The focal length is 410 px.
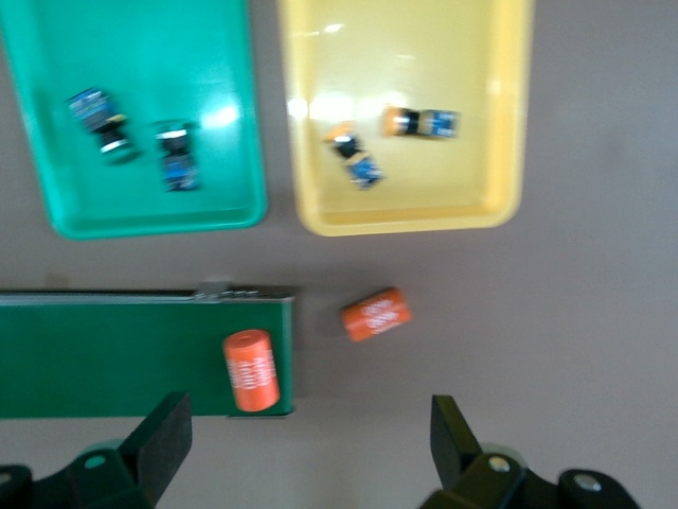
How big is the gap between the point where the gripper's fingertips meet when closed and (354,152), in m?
0.36

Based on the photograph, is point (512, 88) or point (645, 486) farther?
point (645, 486)

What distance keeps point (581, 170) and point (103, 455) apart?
572 mm

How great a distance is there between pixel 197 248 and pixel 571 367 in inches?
21.60

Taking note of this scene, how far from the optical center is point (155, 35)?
17.92 inches

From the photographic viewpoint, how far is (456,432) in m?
0.12

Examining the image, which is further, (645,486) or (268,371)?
(645,486)

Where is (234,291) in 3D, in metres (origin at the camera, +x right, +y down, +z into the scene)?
(-0.137, 0.045, 0.527)

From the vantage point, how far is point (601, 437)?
24.60 inches

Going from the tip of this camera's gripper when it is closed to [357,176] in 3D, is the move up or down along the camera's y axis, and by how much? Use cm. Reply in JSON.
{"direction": "up", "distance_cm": 15.2}

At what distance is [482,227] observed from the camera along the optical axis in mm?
530

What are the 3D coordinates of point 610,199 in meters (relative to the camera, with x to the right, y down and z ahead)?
(0.350, -0.073, 0.528)

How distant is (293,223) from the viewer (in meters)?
0.52

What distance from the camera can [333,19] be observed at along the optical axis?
459 millimetres

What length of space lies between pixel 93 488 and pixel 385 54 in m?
0.49

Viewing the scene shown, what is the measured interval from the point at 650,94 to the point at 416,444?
560mm

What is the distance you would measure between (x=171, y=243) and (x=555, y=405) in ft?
1.94

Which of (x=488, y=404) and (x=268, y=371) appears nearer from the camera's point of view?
(x=268, y=371)

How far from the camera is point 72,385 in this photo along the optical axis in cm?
48.4

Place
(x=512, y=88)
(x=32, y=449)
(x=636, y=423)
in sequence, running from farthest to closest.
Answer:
(x=636, y=423) → (x=32, y=449) → (x=512, y=88)

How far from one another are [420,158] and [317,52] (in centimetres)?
17.2

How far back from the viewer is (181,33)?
0.46 m

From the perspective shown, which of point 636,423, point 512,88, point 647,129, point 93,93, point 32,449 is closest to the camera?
point 93,93

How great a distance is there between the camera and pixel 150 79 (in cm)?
46.7

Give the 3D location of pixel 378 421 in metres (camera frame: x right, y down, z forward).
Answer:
(0.054, 0.241, 0.598)

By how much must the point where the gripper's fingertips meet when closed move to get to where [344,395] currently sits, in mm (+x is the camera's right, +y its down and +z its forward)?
(15, 138, 420)

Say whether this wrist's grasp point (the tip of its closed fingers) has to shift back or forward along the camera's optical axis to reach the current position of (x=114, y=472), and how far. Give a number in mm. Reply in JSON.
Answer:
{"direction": "back", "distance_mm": 61}
